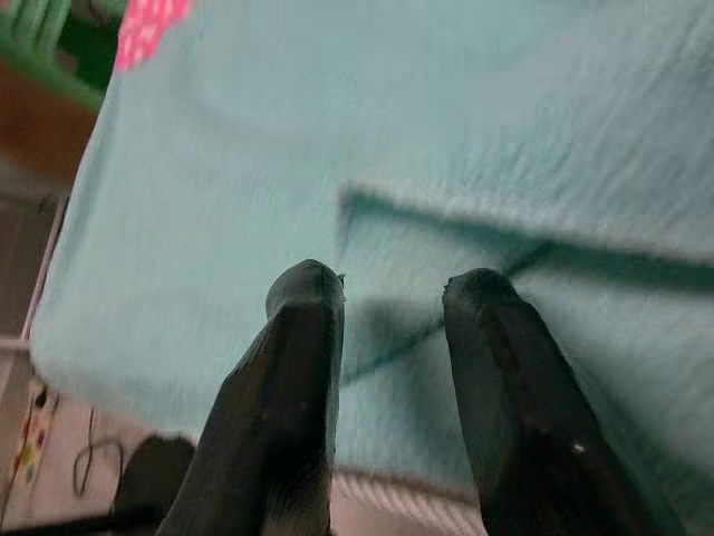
> Which is more close to camera, the spot at (306, 163) or the spot at (498, 362)?
The spot at (498, 362).
> Which is closer: the spot at (115, 219), the spot at (393, 346)?
The spot at (393, 346).
> What's the spatial distance between the spot at (393, 346) and the spot at (498, 362)?
Roughly 3.7 cm.
> How far do you reckon the spot at (306, 163) is from the spot at (119, 114)?
Roughly 18.2 cm.
> dist the spot at (115, 219) to the spot at (104, 340)?
Roughly 6.4 cm.
> What's the camera depth reading for the spot at (502, 382)?
Roughly 6.7 cm.
> Camera distance of the spot at (104, 340)?
Roughly 19.7 cm.
